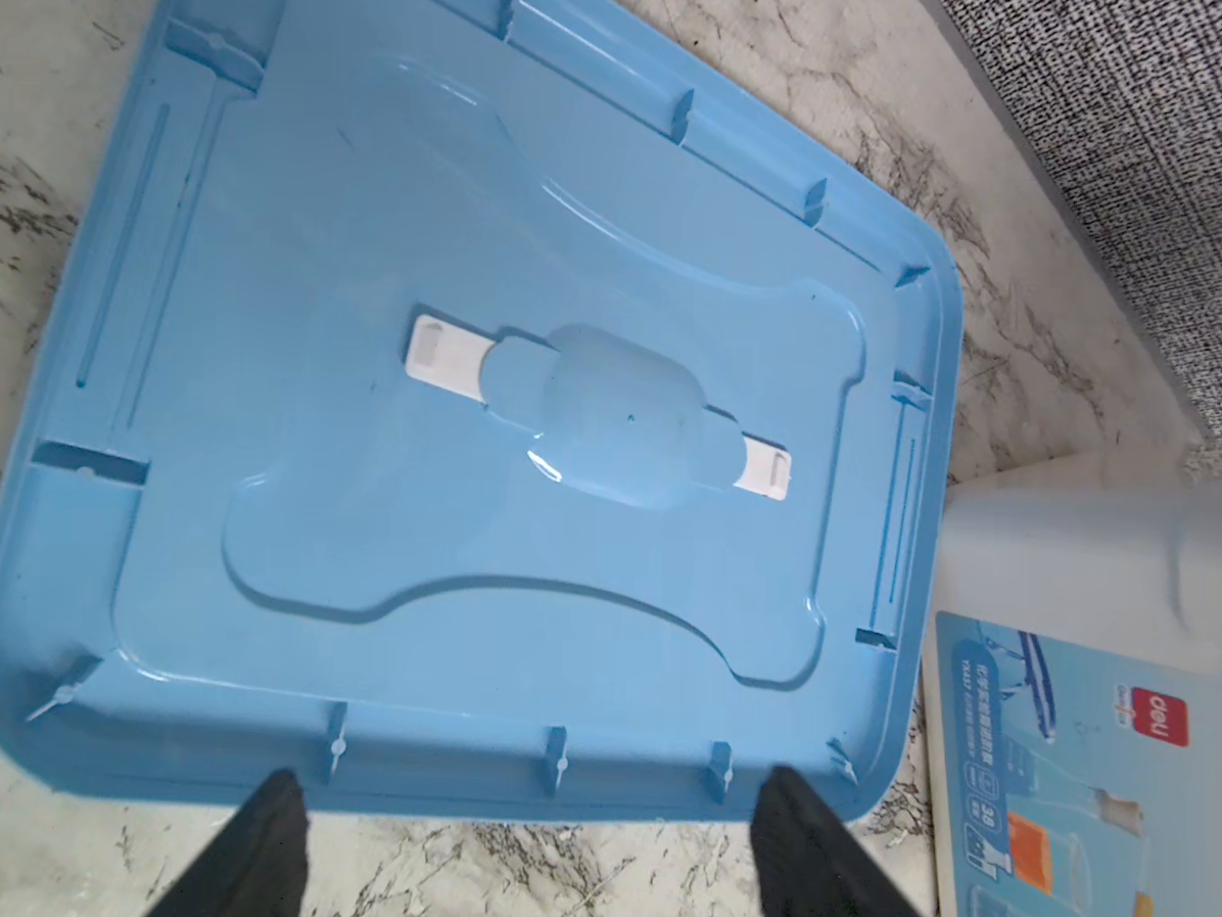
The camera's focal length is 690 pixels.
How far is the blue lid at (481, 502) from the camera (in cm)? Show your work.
Real size ≈ 25.1 cm
Edge pixels: (401, 811), (611, 3)
Size in the image = √((611 - 401)² + (811 - 3)²) = 835 px
Distance = focal length · real size / size in the image = 690 · 25.1 / 835 = 20.7 cm
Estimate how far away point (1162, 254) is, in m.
0.438
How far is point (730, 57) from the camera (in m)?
0.279
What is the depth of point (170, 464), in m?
0.178
